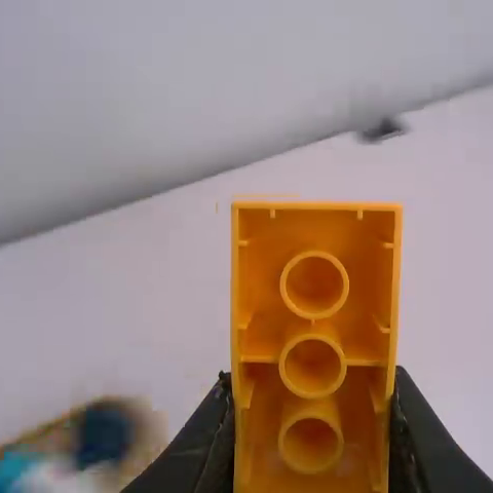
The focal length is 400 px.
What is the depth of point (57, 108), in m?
0.303
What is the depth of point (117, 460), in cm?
24.0
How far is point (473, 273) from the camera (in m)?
0.381
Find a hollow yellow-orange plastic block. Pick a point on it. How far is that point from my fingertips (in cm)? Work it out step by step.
Where the fingertips would meet: pixel (294, 395), depth ~ 9.5 cm
Hollow yellow-orange plastic block: pixel (316, 266), depth ~ 8.3 cm
Ahead = object depth - fingertip depth = 8.3 - 9.5 = -1.2 cm
Right of the fingertips ~ 0.5 cm
Down from the fingertips ~ -3.1 cm
Straight-line distance = sqrt(ahead**2 + right**2 + down**2) = sqrt((-1.2)**2 + 0.5**2 + (-3.1)**2) = 3.4 cm
